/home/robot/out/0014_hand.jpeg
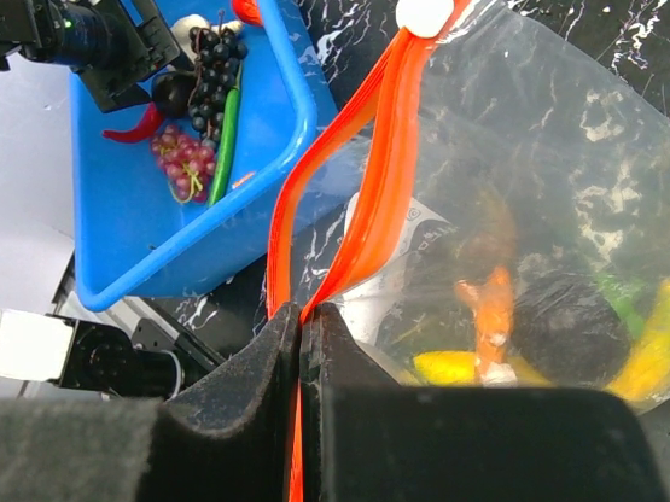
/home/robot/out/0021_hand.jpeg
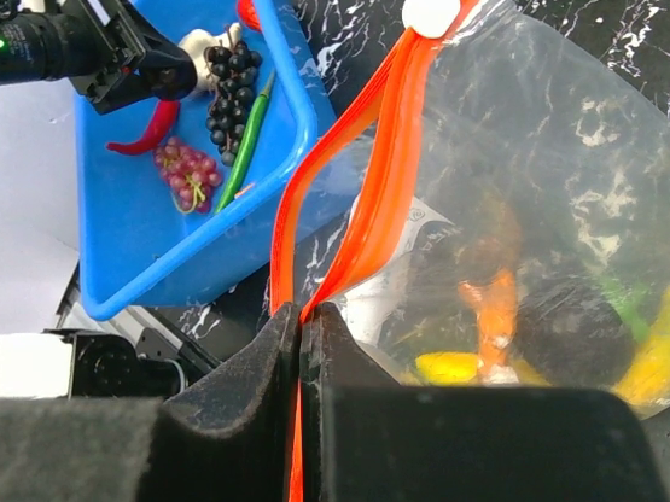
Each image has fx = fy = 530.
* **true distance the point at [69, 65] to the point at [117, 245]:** 18.8 cm.
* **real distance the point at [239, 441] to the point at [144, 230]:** 58.6 cm.
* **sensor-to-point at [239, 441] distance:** 5.9 cm.
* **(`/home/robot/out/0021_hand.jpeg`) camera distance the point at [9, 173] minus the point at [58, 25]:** 21.9 cm.
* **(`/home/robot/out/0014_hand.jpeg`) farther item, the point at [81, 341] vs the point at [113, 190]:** The point at [113, 190].
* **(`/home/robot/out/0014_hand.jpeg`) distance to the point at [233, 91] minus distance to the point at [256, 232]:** 15.4 cm.
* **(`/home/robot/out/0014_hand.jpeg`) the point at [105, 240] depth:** 54.7 cm.
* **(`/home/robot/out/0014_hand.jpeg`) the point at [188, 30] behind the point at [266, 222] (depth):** 17.7 cm.
